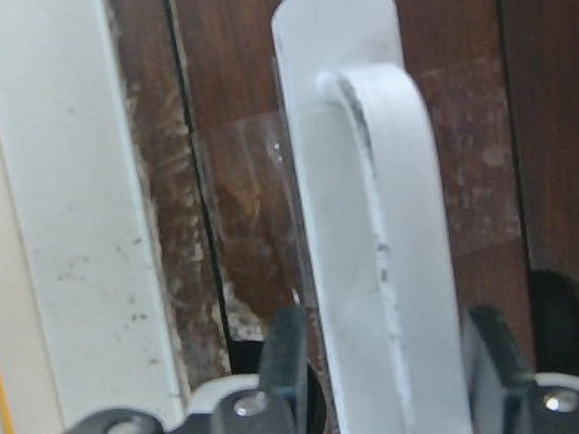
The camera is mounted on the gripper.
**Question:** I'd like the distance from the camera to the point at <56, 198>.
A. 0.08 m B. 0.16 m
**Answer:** B. 0.16 m

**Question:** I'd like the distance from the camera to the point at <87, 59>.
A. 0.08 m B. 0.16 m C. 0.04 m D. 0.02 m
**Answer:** B. 0.16 m

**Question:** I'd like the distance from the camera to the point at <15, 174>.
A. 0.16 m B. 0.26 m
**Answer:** A. 0.16 m

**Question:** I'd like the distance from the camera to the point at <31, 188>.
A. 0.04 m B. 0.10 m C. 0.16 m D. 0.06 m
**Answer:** C. 0.16 m

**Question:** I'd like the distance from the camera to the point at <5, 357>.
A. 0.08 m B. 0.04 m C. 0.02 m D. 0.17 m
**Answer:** D. 0.17 m

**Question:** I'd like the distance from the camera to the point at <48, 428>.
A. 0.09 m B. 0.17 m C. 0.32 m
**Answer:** B. 0.17 m

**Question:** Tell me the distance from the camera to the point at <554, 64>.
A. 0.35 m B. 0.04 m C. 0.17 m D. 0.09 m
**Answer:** C. 0.17 m

